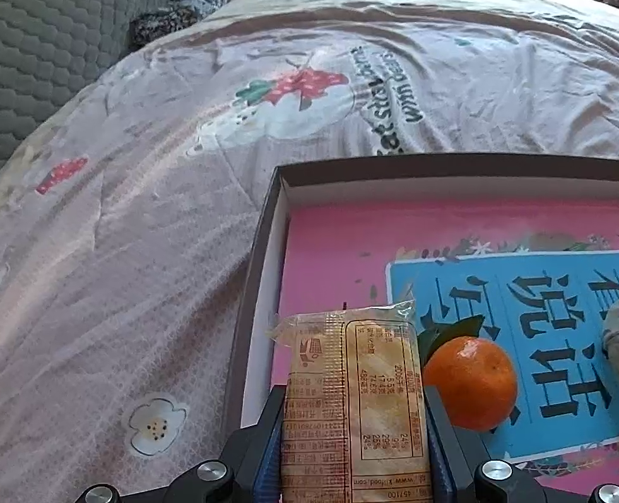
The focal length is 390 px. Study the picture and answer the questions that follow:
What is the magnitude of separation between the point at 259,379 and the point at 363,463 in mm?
90

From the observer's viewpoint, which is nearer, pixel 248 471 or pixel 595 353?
pixel 248 471

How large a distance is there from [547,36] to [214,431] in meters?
0.651

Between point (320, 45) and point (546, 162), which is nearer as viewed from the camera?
point (546, 162)

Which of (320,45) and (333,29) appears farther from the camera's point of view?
(333,29)

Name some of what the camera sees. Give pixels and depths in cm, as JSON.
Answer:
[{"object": "tangerine", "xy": [469, 383], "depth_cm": 12.8}, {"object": "pale printed bedspread", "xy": [112, 241], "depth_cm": 26.5}, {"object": "long orange snack packet", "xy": [358, 450], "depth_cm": 8.8}, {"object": "shallow box", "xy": [491, 165], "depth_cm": 22.5}]

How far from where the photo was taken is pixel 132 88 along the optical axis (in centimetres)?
49.8

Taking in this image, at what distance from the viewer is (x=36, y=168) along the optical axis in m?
0.400

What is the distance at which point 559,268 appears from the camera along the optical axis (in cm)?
18.8

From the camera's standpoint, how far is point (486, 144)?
27.9 cm

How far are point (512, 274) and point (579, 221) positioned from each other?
7.4 cm

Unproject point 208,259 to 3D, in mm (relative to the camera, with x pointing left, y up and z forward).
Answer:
(62, -4, 234)

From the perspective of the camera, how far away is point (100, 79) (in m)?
0.611

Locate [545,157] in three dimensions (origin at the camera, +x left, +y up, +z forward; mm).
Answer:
(-151, 66, 217)

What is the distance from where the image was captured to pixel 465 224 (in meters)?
0.221

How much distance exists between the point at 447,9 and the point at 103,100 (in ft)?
1.857

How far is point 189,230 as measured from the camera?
0.256 meters

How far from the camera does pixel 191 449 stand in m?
0.154
